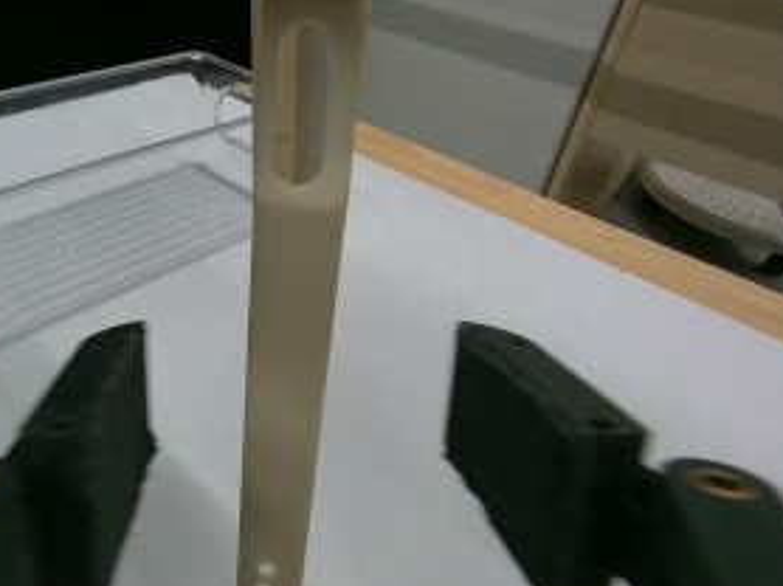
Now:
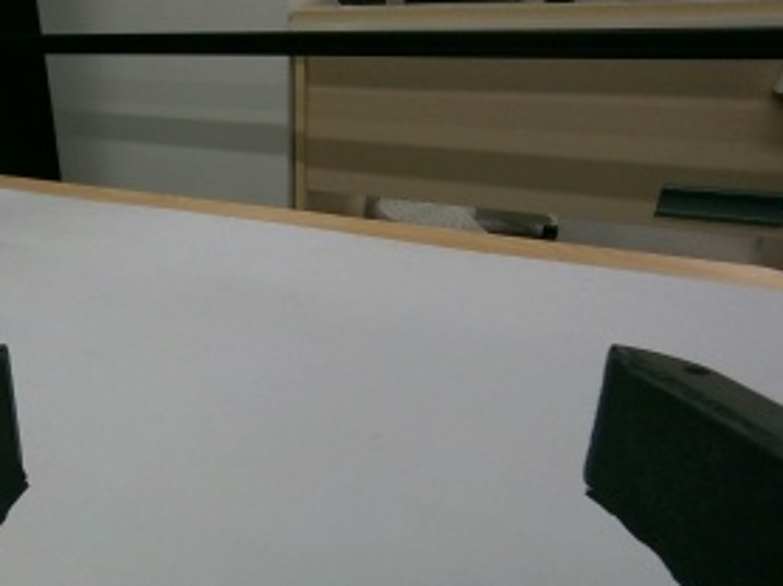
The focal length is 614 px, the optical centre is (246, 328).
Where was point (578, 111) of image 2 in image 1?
out of view
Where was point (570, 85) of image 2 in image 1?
out of view
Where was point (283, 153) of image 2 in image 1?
[572, 87]
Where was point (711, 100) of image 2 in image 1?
out of view
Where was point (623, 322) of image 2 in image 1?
out of view
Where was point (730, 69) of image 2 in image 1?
out of view
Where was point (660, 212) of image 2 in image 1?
out of view
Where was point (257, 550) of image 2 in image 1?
out of view
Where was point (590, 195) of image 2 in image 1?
out of view
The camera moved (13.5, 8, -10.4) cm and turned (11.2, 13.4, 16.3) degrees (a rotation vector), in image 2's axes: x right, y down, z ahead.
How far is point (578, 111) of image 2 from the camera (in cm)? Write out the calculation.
In image 1: out of view, so can't triangulate
Estimated depth: about 125.6 cm
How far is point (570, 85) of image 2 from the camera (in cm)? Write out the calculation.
In image 1: out of view, so can't triangulate
Estimated depth: about 124.0 cm
